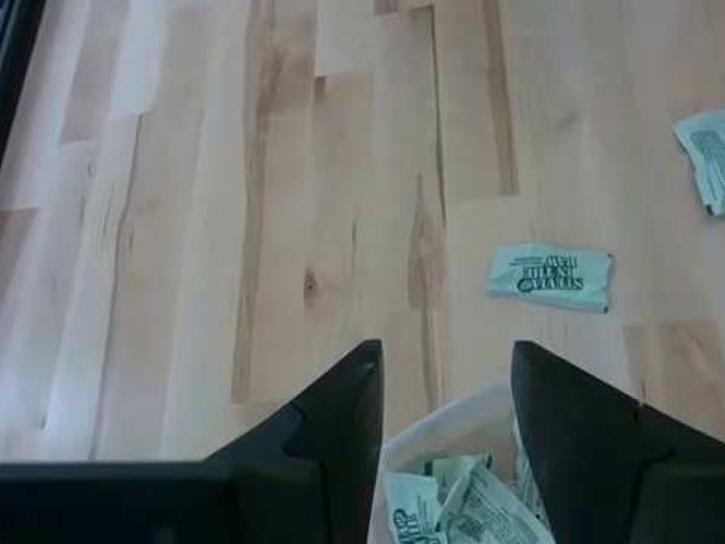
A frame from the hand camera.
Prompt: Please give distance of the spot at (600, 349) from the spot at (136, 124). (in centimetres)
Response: It's about 36.2 cm.

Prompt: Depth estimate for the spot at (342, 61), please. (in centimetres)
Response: It's roughly 34.6 cm from the lens.

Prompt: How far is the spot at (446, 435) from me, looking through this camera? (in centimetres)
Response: The camera is 24.6 cm from the spot at (446, 435).

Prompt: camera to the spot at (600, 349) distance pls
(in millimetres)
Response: Around 235 mm.

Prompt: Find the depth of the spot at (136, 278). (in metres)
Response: I'd say 0.341 m.

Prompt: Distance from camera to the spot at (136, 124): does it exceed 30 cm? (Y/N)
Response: Y

